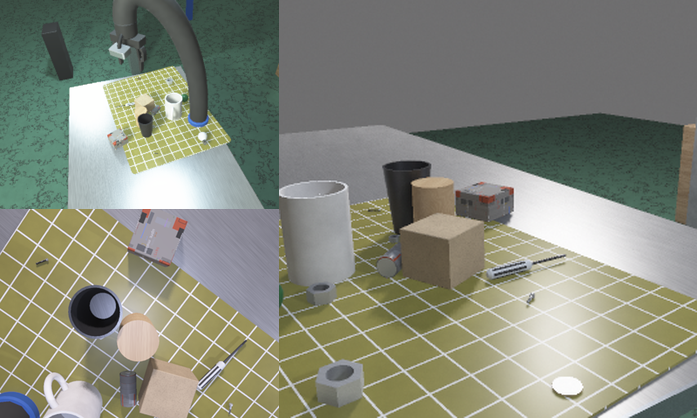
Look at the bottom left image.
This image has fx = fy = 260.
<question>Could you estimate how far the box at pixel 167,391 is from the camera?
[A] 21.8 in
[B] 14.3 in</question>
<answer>B</answer>
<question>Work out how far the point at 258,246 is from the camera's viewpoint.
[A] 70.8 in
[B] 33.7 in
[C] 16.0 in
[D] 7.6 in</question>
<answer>C</answer>
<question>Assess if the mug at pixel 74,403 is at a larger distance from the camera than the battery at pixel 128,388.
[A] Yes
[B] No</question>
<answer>B</answer>
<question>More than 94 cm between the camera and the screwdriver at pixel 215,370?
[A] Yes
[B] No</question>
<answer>B</answer>
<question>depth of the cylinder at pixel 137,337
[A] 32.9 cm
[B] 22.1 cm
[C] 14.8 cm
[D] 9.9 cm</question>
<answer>A</answer>
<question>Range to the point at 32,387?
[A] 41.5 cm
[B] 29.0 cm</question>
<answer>A</answer>
